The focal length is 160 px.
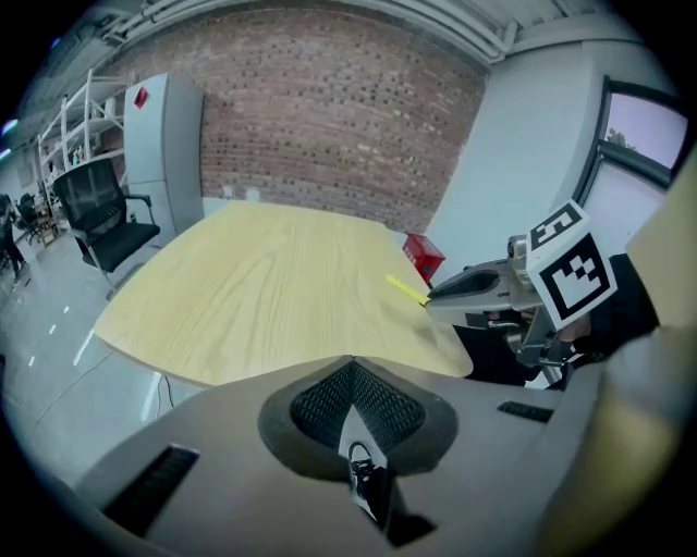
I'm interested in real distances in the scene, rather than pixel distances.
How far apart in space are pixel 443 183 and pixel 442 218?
1.252 feet

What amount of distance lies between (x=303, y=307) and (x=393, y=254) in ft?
0.967

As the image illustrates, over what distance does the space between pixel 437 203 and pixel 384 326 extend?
1901 mm

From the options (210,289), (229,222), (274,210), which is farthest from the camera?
(274,210)

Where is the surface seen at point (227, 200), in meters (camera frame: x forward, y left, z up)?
(1.398, 1.311, 0.798)

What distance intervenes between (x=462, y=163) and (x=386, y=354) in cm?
198.8

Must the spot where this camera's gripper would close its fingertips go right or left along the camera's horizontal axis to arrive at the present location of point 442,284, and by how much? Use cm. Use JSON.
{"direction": "right", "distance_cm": 11.4}

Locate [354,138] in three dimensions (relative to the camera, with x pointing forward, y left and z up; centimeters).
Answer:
(120.1, -2.4, 121.7)

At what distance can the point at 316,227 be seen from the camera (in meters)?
0.444

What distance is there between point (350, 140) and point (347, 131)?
0.293 ft

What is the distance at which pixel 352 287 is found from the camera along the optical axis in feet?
0.933

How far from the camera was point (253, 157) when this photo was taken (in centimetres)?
118.9

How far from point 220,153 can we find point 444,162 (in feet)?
7.258

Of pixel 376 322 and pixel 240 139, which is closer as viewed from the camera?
pixel 376 322

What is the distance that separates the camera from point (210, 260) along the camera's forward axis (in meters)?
0.244

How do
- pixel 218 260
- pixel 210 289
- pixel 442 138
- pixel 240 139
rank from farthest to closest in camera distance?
pixel 442 138 > pixel 240 139 > pixel 218 260 > pixel 210 289

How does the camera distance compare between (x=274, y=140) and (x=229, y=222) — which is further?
(x=274, y=140)

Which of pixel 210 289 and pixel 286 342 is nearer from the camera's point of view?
pixel 286 342

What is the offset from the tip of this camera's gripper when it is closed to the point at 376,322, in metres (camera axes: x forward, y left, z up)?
(0.126, -0.028, -0.015)

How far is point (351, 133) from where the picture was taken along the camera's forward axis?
117.0 centimetres

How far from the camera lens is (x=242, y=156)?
45.67 inches

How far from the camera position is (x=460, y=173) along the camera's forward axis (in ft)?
4.378

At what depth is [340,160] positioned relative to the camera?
132.1 centimetres

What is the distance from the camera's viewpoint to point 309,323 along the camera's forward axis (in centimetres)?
20.8

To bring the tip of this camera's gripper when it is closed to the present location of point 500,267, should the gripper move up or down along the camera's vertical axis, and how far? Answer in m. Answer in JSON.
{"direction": "up", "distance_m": 0.065}

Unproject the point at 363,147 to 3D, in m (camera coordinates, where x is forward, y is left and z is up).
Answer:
(1.257, -0.103, 1.164)

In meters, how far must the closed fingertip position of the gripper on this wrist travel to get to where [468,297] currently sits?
0.132
